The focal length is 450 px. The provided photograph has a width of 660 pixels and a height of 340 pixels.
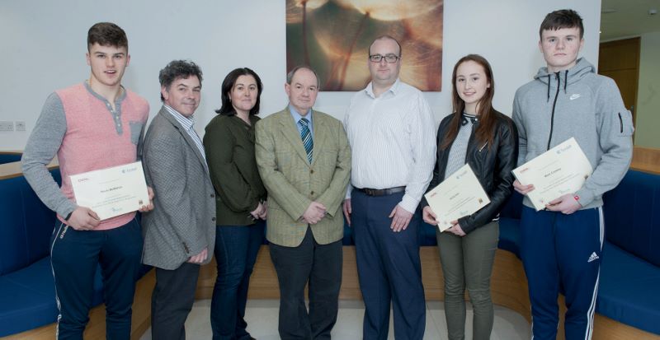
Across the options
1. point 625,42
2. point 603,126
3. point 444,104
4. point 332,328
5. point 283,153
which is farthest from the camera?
point 625,42

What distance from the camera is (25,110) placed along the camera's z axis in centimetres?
421

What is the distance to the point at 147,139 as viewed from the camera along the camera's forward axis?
2.03m

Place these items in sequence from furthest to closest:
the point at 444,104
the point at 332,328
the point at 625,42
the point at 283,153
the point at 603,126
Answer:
1. the point at 625,42
2. the point at 444,104
3. the point at 332,328
4. the point at 283,153
5. the point at 603,126

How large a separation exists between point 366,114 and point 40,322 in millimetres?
1860

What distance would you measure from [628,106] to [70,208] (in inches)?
413

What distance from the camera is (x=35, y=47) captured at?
4133mm

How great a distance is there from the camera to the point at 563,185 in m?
1.94

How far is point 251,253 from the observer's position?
2521mm

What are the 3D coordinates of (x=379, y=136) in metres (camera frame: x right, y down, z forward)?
(0.25, -0.18, 2.31)

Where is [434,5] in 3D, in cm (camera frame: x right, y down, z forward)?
(91, -143, 387)

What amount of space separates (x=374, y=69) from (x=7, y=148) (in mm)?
3853

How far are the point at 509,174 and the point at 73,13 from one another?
158 inches

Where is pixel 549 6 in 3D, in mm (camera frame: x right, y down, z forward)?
(1922, -1428, 3895)

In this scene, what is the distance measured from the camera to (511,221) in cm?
351

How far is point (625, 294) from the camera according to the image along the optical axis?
215cm

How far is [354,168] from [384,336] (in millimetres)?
970

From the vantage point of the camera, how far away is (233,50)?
402 centimetres

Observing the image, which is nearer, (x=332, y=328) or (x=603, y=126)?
(x=603, y=126)

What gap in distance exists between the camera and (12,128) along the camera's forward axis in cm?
423

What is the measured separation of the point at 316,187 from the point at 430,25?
2274 mm

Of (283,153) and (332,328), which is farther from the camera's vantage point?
(332,328)

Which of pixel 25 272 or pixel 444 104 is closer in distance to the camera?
pixel 25 272
